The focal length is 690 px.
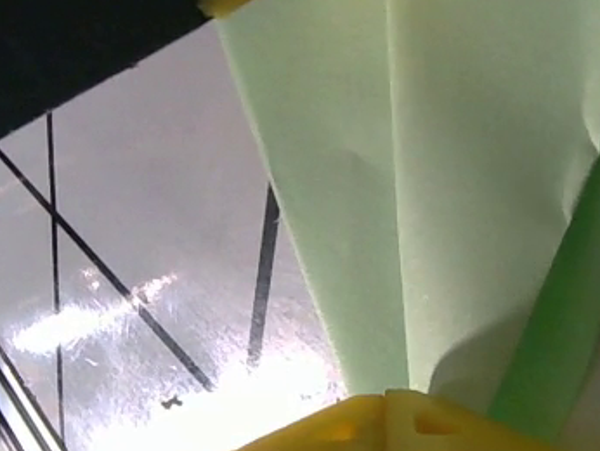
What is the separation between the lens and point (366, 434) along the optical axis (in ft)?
0.260

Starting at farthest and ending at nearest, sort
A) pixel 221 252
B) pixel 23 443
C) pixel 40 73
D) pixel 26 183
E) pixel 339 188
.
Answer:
pixel 23 443 > pixel 26 183 > pixel 221 252 > pixel 339 188 > pixel 40 73

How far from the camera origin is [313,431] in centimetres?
8.1

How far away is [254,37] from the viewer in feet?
0.384

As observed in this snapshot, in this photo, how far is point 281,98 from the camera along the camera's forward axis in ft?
0.378

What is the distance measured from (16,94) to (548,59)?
2.21 inches

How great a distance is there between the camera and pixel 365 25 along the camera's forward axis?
3.79 inches

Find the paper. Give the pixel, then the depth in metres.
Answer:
[491, 103], 0.083 metres

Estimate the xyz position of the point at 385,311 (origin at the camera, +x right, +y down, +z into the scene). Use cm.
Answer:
(1.4, 1.4, 11.0)

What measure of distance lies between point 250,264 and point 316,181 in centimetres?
2.9

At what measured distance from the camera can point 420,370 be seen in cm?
9.6

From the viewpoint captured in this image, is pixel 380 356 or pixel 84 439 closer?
pixel 380 356

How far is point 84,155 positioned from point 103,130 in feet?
0.052

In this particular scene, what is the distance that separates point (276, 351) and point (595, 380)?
6.8 centimetres

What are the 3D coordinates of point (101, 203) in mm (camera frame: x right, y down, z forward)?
(-52, -6, 186)

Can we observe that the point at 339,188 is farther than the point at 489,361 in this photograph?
Yes

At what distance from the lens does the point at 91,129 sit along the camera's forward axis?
180 millimetres

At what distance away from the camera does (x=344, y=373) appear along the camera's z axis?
0.398ft
